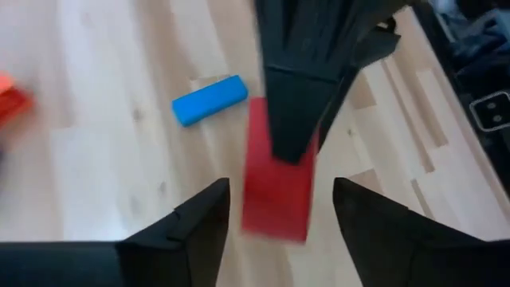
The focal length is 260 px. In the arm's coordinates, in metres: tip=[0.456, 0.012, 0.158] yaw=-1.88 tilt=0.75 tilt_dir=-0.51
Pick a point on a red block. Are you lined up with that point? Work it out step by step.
Red block: at (279, 182)
Where the gripper would land if lowered straight down: (281, 191)
Offset right in the picture ≈ -0.002 m
Offset up in the picture ≈ 0.002 m
Picture right, in the arm's axes = (cos(yaw), sin(yaw)) = (cos(-1.88), sin(-1.88)) = (-0.304, -0.953)
Picture up, in the arm's axes = (-sin(yaw), cos(yaw)) = (0.953, -0.304)
Move = offset right × picture right + offset up × picture up = -0.002 × (-0.304, -0.953) + 0.002 × (0.953, -0.304) = (0.003, 0.001) m
Goal = tip + move = (0.456, 0.012) + (0.003, 0.001) = (0.459, 0.013) m
Distance to move = √(0.003² + 0.001²) = 0.003 m
Lined up (within 0.02 m)? 0.003 < 0.02, so yes
